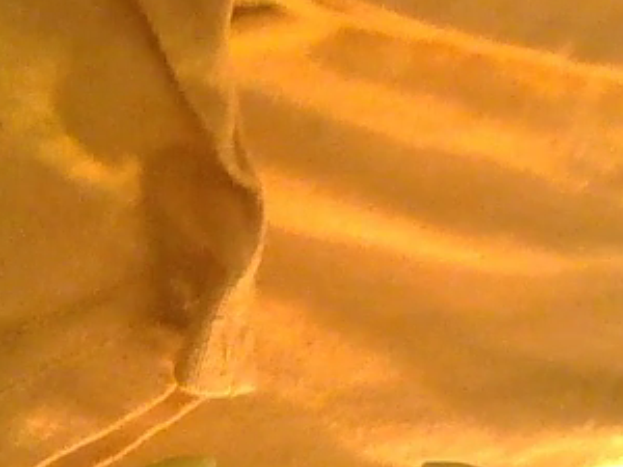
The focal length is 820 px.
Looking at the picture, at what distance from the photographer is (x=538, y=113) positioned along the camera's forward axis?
0.638 feet

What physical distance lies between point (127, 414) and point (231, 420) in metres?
0.021

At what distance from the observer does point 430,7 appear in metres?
0.167

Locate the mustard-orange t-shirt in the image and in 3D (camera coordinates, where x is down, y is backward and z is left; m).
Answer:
[520,173], at (-0.014, -0.193, -0.049)

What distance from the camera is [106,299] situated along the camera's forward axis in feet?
0.450

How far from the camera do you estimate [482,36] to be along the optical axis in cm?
17.4

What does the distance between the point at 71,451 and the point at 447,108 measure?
10.2 centimetres

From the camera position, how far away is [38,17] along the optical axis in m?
0.123

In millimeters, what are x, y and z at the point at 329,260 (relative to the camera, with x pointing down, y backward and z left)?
(5, -163, -3)

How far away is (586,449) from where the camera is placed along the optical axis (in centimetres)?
21.4

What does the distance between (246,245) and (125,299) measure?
23 mm

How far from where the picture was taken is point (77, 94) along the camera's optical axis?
0.130 metres

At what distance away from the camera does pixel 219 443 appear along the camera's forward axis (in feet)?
0.503

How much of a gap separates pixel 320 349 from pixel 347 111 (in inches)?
1.88

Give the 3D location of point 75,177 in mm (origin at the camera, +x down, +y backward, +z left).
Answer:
(-9, -132, 38)

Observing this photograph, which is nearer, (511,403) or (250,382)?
(250,382)

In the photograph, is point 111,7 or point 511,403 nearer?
point 111,7

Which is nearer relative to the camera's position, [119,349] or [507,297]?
[119,349]
